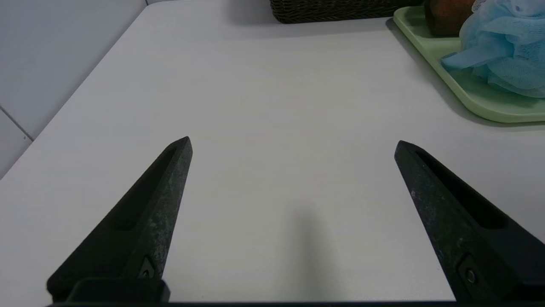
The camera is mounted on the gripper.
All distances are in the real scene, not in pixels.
Q1. What is the Euclidean distance between pixel (122, 162) and pixel (476, 248)?
A1. Approx. 256 millimeters

Q2. Is pixel (530, 201) more distant from the camera than 410 millimeters?
A2. Nope

Q3. how far away is pixel (122, 162) from the camera in this shot
A3. Approx. 245 millimeters

Q4. Work out how far pixel (82, 227) is from the camera's viewpoint.
A4. Approx. 201 millimeters

Q5. Work out how far pixel (25, 230) is from pixel (82, 227).
A5. Approx. 44 millimeters

Q6. Give me the depth of pixel (202, 74).
A6. Approx. 342 millimeters

